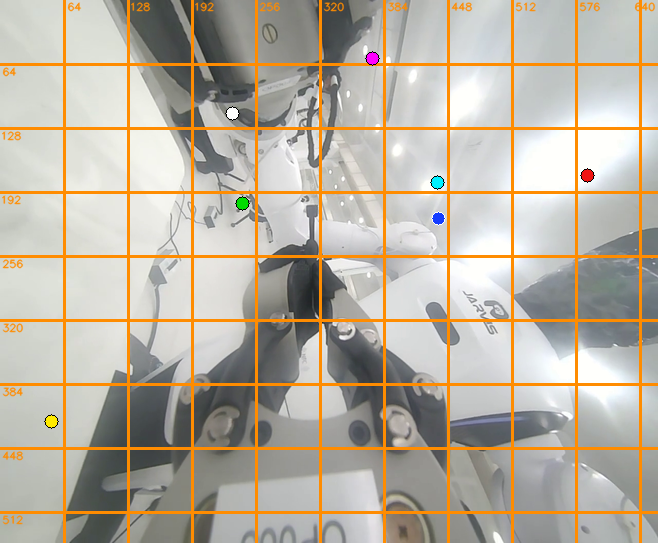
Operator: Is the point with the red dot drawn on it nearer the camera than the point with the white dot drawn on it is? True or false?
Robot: False
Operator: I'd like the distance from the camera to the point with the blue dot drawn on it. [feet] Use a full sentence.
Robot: The z-distance from the camera to the point with the blue dot drawn on it is 15.3 ft.
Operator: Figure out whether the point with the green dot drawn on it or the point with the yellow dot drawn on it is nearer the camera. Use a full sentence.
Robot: Of the point with the yellow dot drawn on it and the point with the green dot drawn on it, the shallower in depth is the point with the yellow dot drawn on it.
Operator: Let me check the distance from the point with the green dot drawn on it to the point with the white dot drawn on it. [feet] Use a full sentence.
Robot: The Euclidean distance from the point with the green dot drawn on it to the point with the white dot drawn on it measures 11.7 ft.
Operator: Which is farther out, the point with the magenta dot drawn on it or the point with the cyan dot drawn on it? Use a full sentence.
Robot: Between the point with the magenta dot drawn on it and the point with the cyan dot drawn on it, the one lying at greater depth is the point with the magenta dot drawn on it.
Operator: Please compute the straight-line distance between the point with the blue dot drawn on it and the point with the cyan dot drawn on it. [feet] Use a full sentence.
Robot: Going straight from the point with the blue dot drawn on it to the point with the cyan dot drawn on it covers 2.3 ft.
